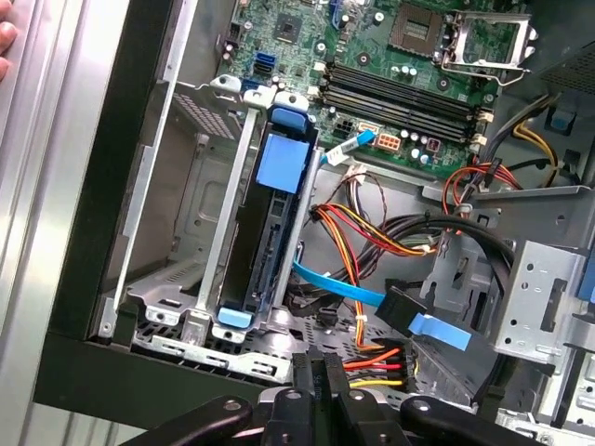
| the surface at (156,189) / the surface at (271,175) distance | 11.0 cm |
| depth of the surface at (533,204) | 24.3 cm |
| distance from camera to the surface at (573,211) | 20.9 cm |
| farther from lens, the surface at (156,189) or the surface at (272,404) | the surface at (156,189) |
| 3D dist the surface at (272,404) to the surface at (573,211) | 20.2 cm |
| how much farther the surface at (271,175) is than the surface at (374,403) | 8.2 cm |
